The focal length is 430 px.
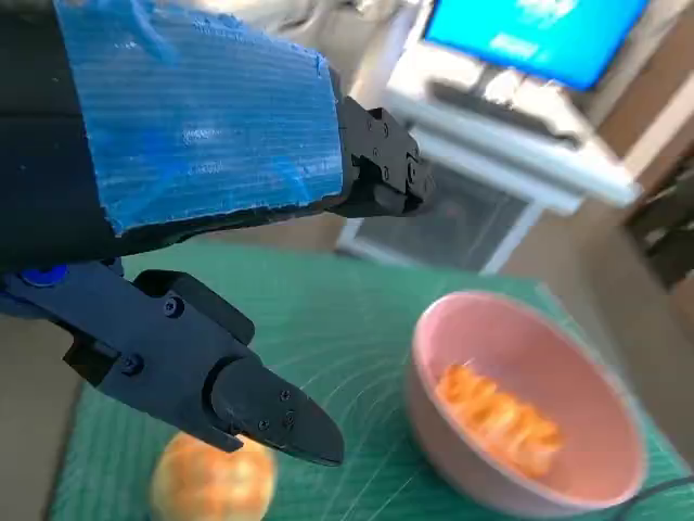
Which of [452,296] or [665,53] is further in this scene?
[665,53]

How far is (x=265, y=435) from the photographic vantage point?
9.4 cm

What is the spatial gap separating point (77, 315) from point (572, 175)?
1149 millimetres

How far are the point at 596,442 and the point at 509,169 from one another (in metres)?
0.86

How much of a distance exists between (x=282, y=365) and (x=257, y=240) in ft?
3.80

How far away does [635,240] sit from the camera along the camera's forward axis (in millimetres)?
2733

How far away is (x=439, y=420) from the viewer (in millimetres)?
287

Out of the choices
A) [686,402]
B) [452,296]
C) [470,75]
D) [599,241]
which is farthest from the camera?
[599,241]

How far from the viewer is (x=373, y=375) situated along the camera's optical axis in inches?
16.09

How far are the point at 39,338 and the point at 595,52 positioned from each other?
1162 mm

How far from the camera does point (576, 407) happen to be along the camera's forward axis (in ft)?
1.25

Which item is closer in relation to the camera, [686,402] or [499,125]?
[499,125]

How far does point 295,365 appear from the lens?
15.24 inches

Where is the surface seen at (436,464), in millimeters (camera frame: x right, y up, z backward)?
(68, -151, -318)

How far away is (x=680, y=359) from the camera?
194.7cm

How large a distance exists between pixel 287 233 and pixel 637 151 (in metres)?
2.82

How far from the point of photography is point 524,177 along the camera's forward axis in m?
1.09

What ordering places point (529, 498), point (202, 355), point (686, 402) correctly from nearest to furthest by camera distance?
point (202, 355) → point (529, 498) → point (686, 402)

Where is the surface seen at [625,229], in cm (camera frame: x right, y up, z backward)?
(190.2, 23.0, -286.8)

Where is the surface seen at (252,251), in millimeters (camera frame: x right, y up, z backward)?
(-106, 14, -483)

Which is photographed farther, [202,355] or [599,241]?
[599,241]

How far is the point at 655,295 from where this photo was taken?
2347 millimetres

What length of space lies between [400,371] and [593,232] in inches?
110.46
